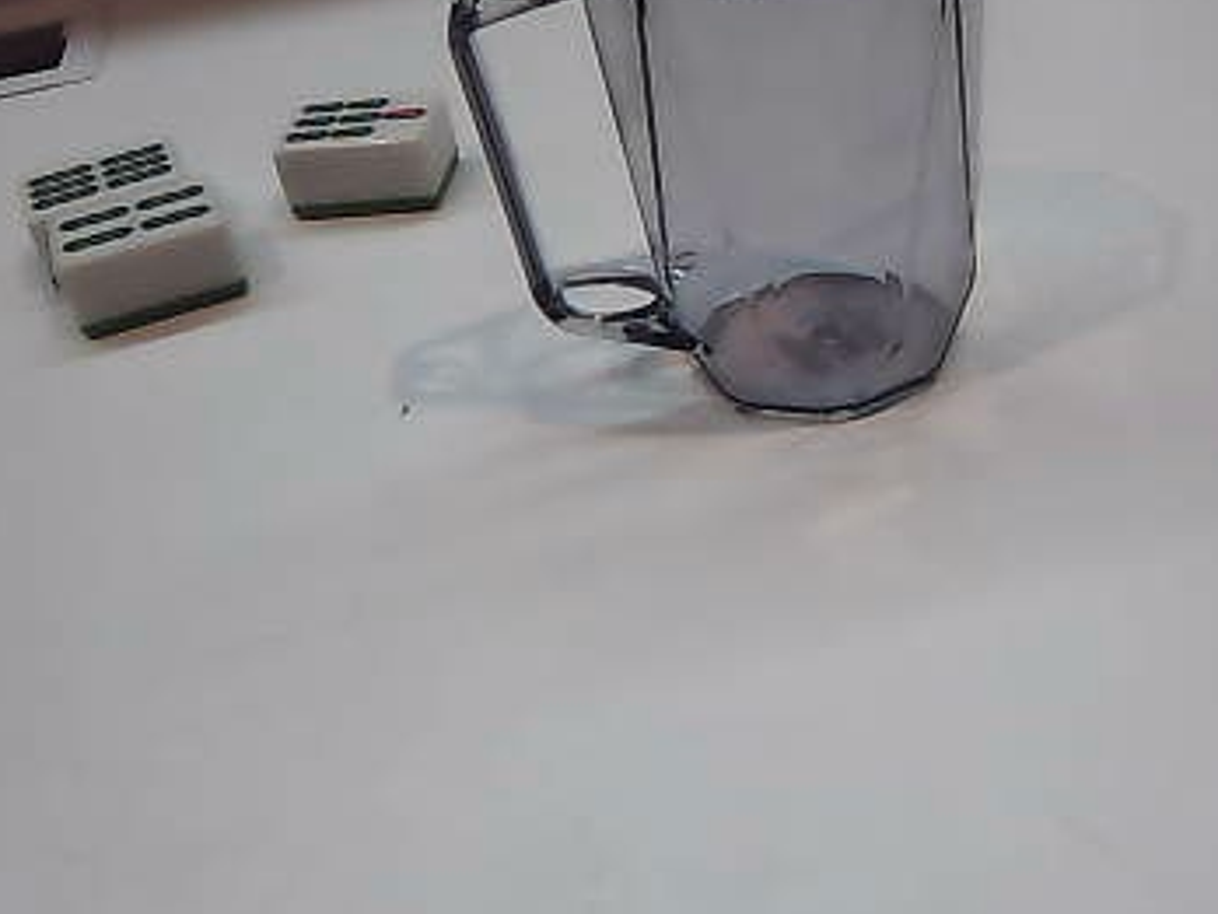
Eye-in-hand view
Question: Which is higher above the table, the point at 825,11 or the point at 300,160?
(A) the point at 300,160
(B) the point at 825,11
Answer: (B)

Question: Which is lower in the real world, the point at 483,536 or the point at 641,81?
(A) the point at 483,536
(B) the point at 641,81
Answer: (A)

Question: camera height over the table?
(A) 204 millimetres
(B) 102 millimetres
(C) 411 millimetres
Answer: (A)

